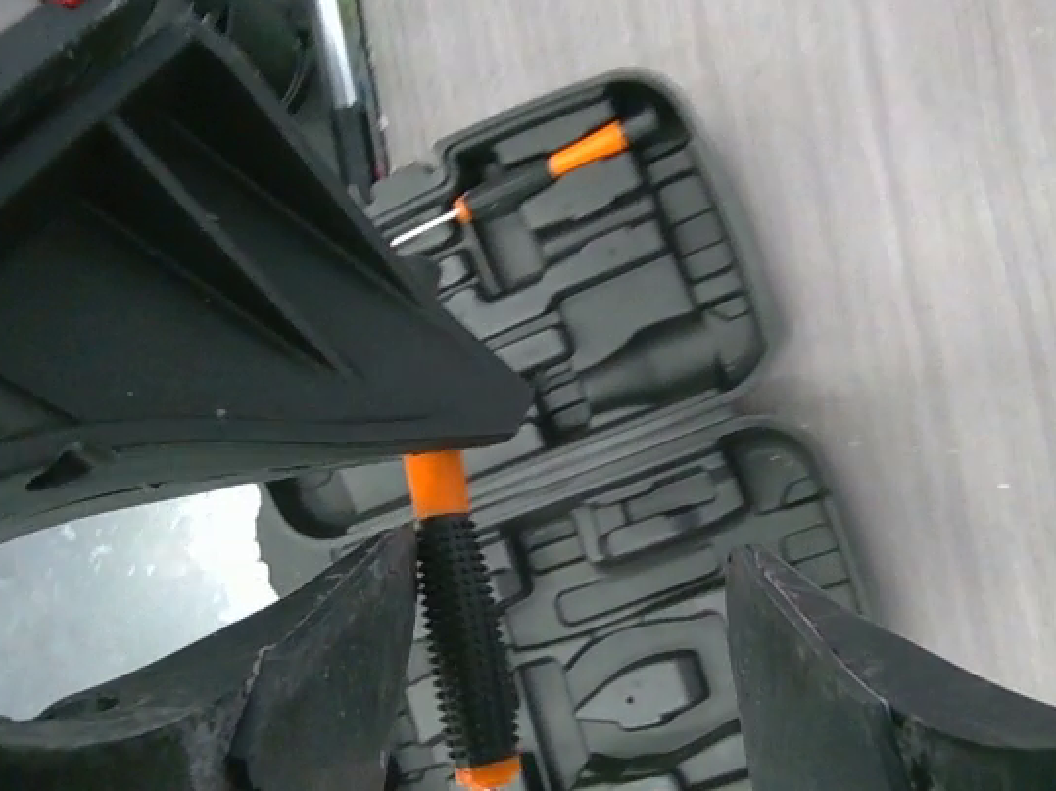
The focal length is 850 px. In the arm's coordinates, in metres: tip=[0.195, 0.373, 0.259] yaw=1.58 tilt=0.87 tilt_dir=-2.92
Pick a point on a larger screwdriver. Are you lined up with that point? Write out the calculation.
Larger screwdriver: pixel (457, 602)
Going straight down, the gripper lands at: (710, 475)
Gap right in the image ≈ -0.016 m
Gap up in the image ≈ -0.008 m
Image right, in the arm's axes = (cos(yaw), sin(yaw)) = (cos(1.58), sin(1.58)) = (-0.009, 1.000)
Image up, in the arm's axes = (-sin(yaw), cos(yaw)) = (-1.000, -0.009)
Move = gap right × image right + gap up × image up = -0.016 × (-0.009, 1.000) + (-0.008) × (-1.000, -0.009) = (0.008, -0.016) m
Target = tip + move = (0.195, 0.373) + (0.008, -0.016) = (0.203, 0.357) m
Distance to move = √(0.008² + (-0.016)²) = 0.018 m
Lined up (within 0.02 m)? 0.018 < 0.02, so yes
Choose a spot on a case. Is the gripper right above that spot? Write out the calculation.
Case: pixel (608, 288)
Going straight down, the gripper lands at: (710, 475)
Gap right in the image ≈ -0.044 m
Gap up in the image ≈ 0.080 m
Image right, in the arm's axes = (cos(yaw), sin(yaw)) = (cos(1.58), sin(1.58)) = (-0.009, 1.000)
Image up, in the arm's axes = (-sin(yaw), cos(yaw)) = (-1.000, -0.009)
Move = gap right × image right + gap up × image up = -0.044 × (-0.009, 1.000) + 0.080 × (-1.000, -0.009) = (-0.080, -0.045) m
Target = tip + move = (0.195, 0.373) + (-0.080, -0.045) = (0.115, 0.328) m
Distance to move = √((-0.080)² + (-0.045)²) = 0.092 m
Lined up (within 0.02 m)? 0.092 ≥ 0.02, so no
